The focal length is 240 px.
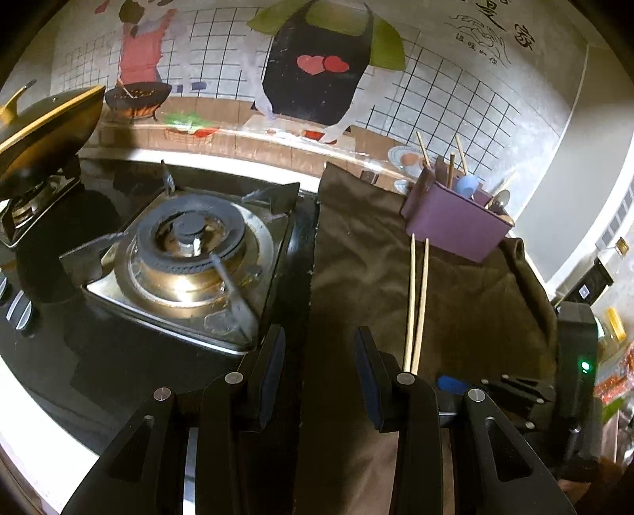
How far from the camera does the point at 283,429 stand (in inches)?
5.85

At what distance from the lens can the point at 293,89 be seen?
0.337 meters

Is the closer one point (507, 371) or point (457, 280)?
point (507, 371)

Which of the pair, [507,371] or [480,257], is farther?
[480,257]

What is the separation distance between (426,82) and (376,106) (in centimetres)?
10.5

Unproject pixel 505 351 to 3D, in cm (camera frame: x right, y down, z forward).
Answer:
(26.3, 11.8, 25.3)

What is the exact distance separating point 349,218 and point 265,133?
0.241 meters

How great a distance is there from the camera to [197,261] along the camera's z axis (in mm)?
193

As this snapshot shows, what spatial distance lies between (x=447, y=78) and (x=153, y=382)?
1.858 ft

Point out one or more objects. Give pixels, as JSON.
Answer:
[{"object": "small green light", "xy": [585, 367]}]

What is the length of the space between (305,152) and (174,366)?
1.297ft

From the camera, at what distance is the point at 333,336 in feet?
0.687

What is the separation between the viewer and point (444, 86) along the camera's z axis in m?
0.297

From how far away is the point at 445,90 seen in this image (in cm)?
30.1

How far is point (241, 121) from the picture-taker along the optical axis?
1.244 feet

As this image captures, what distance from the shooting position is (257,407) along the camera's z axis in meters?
0.067

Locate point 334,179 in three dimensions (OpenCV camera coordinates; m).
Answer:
(0.027, -0.148, 0.390)

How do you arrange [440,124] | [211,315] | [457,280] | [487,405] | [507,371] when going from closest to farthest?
[487,405] → [211,315] → [507,371] → [457,280] → [440,124]
